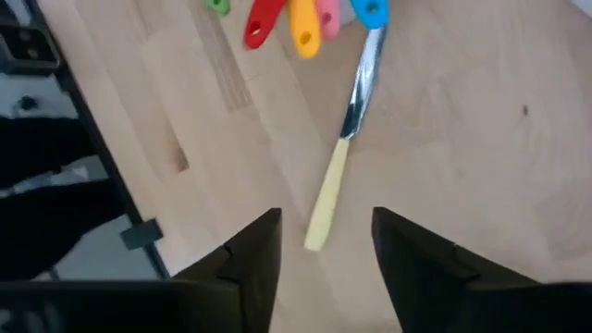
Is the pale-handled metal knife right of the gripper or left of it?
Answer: right
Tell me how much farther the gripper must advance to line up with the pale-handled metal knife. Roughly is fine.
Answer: approximately 156 mm
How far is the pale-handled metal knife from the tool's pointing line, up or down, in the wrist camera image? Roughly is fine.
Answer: 42 mm up
